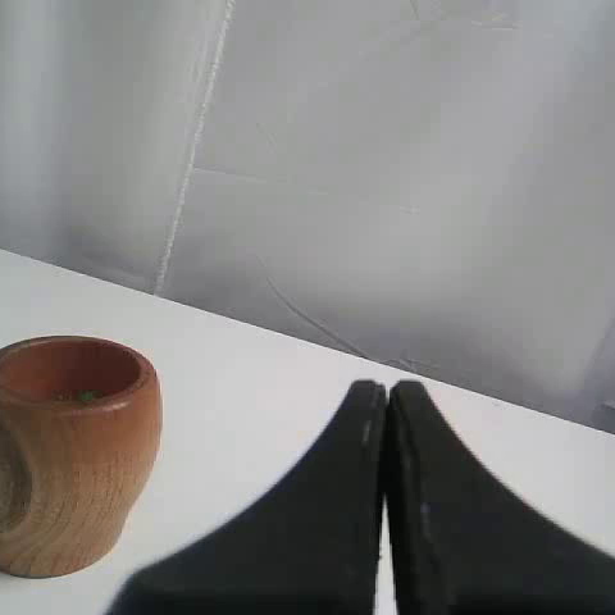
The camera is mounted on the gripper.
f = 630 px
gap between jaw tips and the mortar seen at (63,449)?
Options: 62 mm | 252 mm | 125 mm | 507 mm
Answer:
252 mm
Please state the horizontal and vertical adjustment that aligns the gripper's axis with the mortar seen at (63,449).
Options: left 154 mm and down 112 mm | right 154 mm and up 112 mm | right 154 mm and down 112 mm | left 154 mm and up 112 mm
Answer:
left 154 mm and down 112 mm
